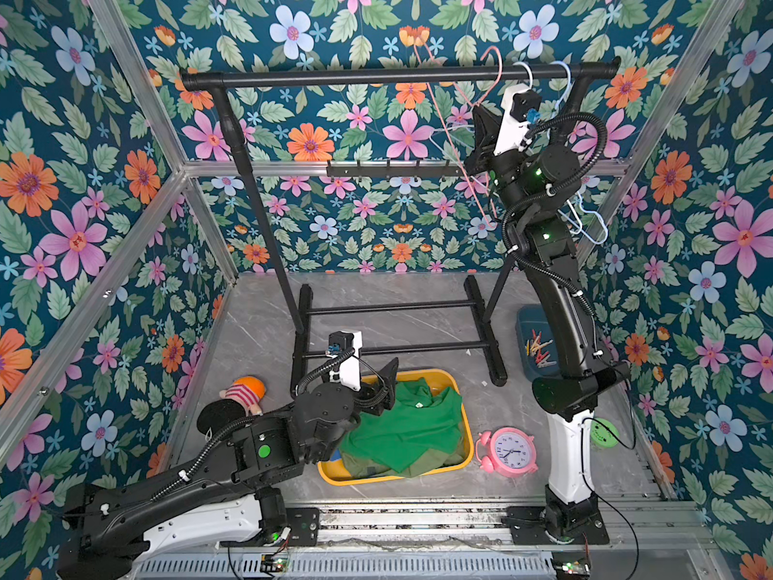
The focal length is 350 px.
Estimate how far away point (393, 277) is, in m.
1.235
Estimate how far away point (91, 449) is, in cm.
69.2
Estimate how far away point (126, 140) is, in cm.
77.9
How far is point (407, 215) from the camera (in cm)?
108.5
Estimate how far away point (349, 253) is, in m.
1.200
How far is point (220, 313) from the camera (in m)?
1.186
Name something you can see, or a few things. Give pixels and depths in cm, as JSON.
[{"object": "pink alarm clock", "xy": [499, 452], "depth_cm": 83.1}]
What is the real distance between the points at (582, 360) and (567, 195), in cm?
23.8
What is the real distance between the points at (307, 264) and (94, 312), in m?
0.661
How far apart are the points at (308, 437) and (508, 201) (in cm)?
45.9
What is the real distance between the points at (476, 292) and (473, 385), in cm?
32.4
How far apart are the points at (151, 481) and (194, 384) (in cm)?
63.6
